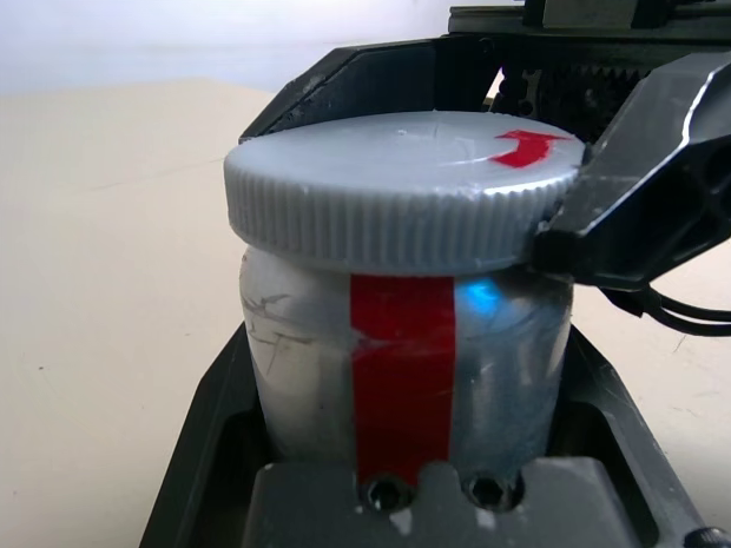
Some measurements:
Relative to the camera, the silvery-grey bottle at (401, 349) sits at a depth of 2.5 inches.
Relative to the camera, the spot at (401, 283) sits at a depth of 2.5 inches.
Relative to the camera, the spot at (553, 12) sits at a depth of 5.2 inches.
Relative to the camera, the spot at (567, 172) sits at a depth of 2.6 inches.
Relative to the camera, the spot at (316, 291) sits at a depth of 2.6 inches.
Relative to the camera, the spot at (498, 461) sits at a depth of 2.9 inches.
